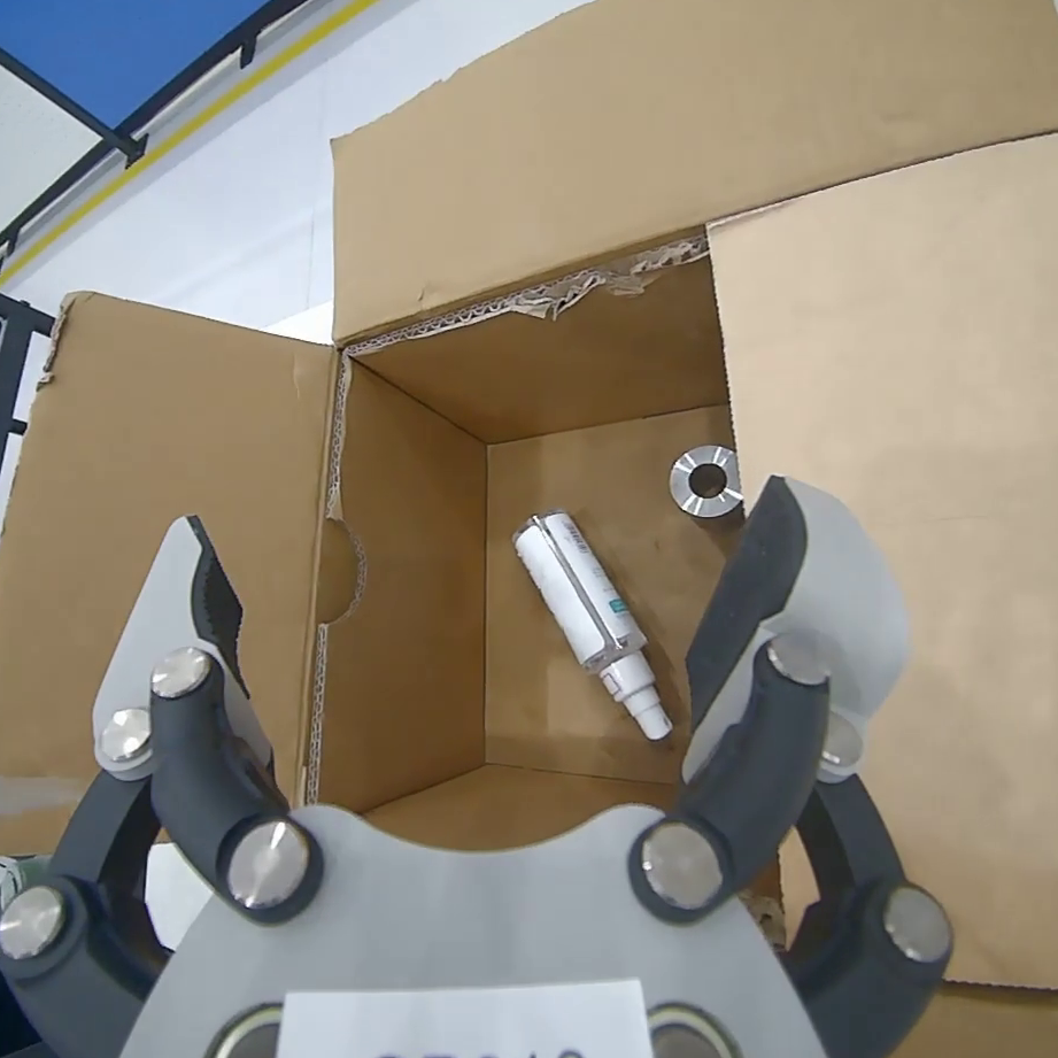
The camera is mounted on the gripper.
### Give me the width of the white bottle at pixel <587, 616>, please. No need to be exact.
Roughly 4 centimetres.

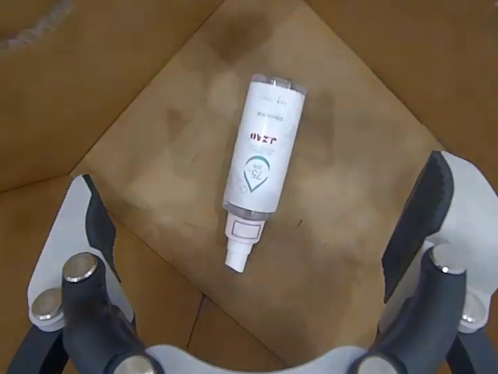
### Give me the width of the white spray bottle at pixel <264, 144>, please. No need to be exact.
Roughly 4 centimetres.

